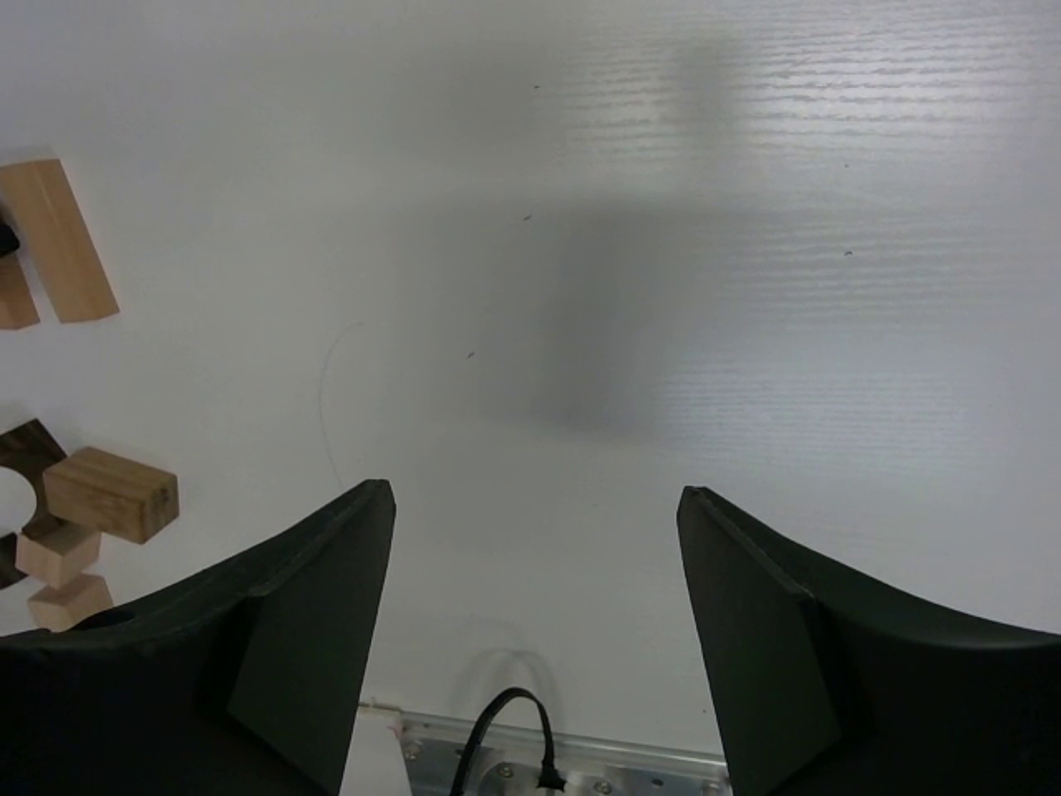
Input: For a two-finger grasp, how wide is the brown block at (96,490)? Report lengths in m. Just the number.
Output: 0.04
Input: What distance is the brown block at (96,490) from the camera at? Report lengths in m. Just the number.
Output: 0.35
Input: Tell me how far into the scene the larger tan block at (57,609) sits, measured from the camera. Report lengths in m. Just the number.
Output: 0.40
